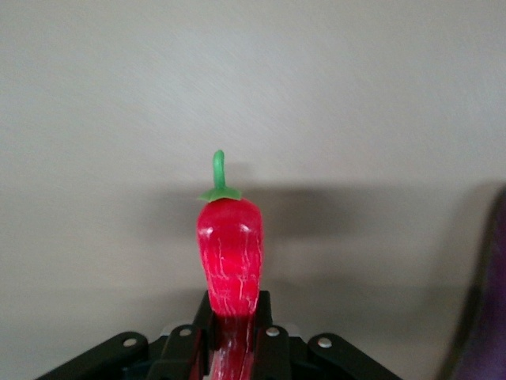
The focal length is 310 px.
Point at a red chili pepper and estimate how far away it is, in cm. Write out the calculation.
Location: (229, 222)
Opposite edges: (202, 265), (261, 265)
Apparent span = 261 − 202 = 59 px
True span ≈ 2.4 cm
Depth = focal length × true span / apparent span = 310 × 2.4 / 59 = 12.6 cm
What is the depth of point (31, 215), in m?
0.174
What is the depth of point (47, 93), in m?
0.162
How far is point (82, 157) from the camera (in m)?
0.168
